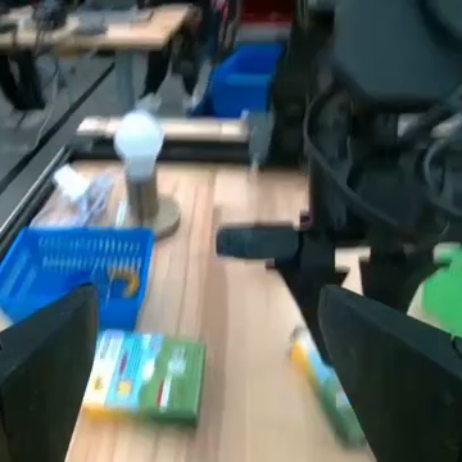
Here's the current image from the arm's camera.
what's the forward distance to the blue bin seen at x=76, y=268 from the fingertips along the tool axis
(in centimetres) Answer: 34.8 centimetres
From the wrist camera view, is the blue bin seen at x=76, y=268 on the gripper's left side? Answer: Yes
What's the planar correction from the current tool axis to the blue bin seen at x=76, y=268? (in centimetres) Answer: Left by 12.8 centimetres / down by 14.9 centimetres
